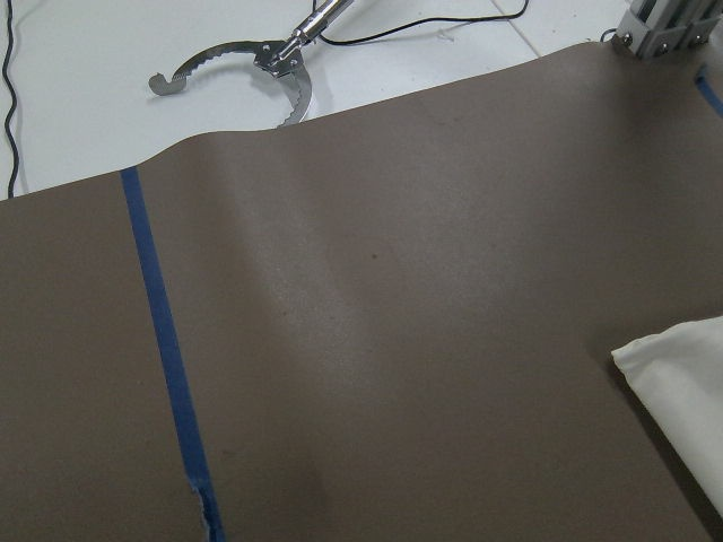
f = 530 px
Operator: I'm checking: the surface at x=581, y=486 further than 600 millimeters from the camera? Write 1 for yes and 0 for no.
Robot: 0
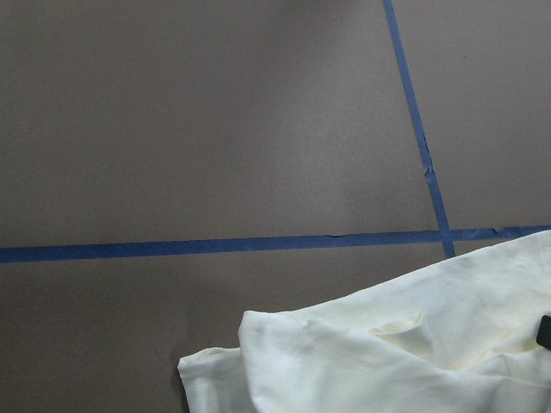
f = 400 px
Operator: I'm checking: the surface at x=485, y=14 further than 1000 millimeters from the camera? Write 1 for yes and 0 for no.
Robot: 0
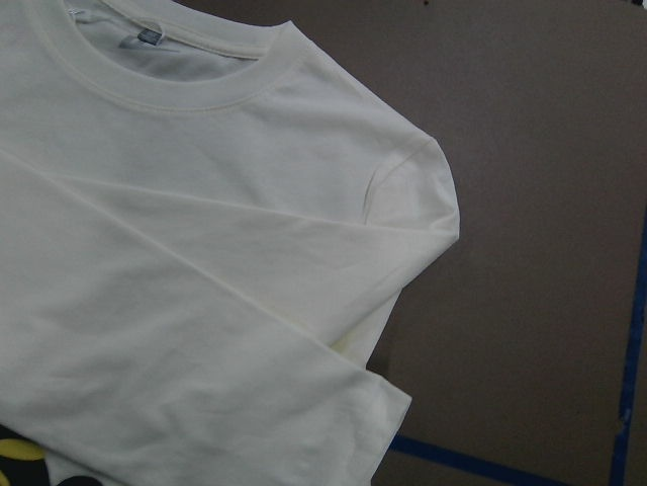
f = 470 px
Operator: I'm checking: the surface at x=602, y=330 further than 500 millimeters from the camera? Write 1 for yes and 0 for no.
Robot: 0
